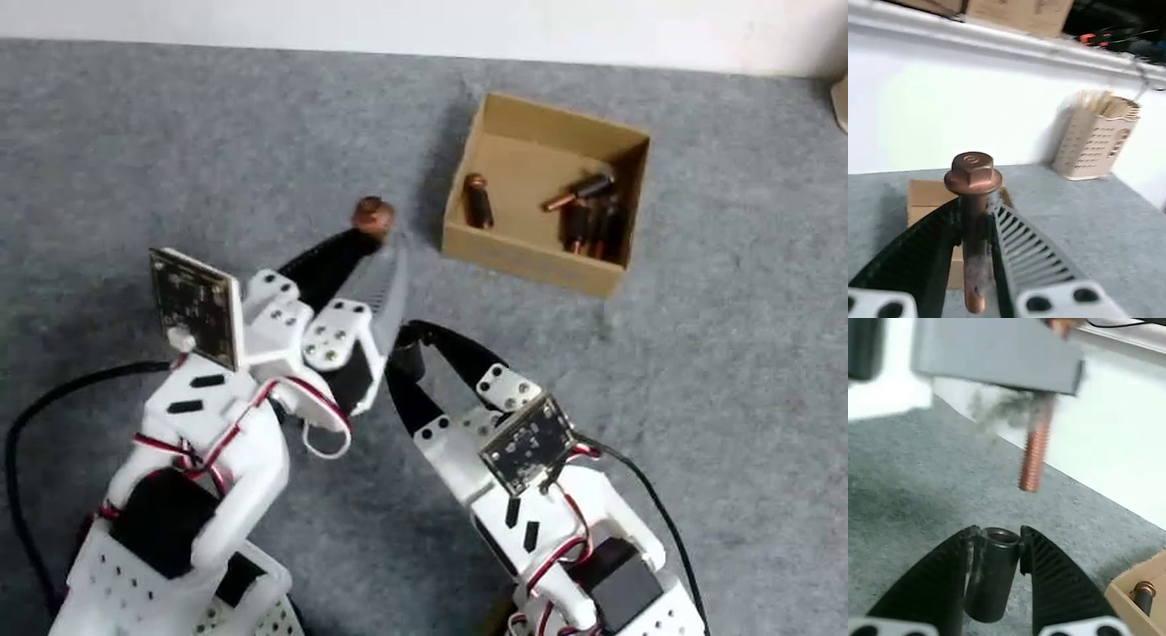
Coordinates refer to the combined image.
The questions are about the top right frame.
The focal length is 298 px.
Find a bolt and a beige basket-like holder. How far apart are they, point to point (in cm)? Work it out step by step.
Bolt: pixel (973, 233), depth ≈ 11.4 cm
Beige basket-like holder: pixel (1094, 137), depth ≈ 62.8 cm
Offset in the image plane ≈ 24.7 cm
Depth offset = 62.8 - 11.4 = 51.4 cm
Straight-line distance = sqrt(offset in the image plane^2 + depth offset^2) = sqrt(24.7^2 + 51.4^2) = 57.0 cm
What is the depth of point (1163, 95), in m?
0.773
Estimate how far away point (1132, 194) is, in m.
0.690
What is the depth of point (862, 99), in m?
0.450
